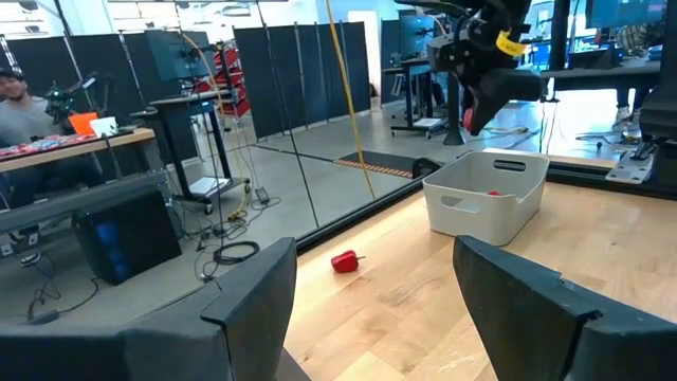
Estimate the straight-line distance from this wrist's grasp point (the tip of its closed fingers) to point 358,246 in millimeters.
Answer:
435

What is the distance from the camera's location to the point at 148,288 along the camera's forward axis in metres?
2.20

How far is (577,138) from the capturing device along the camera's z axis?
3460mm

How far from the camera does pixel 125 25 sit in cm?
353.4

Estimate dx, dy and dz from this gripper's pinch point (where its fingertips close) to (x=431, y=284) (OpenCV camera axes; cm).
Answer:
(10.3, 9.4, 32.1)

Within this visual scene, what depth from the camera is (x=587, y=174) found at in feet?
2.15

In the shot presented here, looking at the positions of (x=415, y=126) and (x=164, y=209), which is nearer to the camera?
(x=164, y=209)

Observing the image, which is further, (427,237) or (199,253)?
(199,253)

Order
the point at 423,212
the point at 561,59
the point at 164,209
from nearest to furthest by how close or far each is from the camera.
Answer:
the point at 423,212 → the point at 561,59 → the point at 164,209

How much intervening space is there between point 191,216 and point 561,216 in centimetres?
325.7

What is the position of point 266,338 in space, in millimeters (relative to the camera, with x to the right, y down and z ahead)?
(-17, 33, 79)

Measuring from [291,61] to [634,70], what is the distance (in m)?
4.75

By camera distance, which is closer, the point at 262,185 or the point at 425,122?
the point at 262,185

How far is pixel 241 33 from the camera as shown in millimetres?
4594

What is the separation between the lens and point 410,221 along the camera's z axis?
59.4cm

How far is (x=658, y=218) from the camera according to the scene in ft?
1.64

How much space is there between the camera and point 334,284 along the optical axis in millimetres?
456

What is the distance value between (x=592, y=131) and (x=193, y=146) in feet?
13.82

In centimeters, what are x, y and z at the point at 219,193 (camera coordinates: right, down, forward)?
(-122.4, -1.1, 343.9)

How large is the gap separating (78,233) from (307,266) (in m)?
2.48

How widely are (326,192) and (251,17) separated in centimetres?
272.8

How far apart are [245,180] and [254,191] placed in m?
0.14

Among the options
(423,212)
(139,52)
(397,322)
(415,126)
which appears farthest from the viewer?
(415,126)

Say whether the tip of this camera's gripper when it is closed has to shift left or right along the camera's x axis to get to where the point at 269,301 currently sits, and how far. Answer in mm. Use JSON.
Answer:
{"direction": "left", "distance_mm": 27}

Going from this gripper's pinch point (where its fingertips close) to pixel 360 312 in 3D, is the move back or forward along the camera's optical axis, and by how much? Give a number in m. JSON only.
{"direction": "forward", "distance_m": 0.290}

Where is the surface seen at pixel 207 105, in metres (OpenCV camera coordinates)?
(-1.226, -0.816, 3.136)

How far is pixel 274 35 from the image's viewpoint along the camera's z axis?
492.2 cm
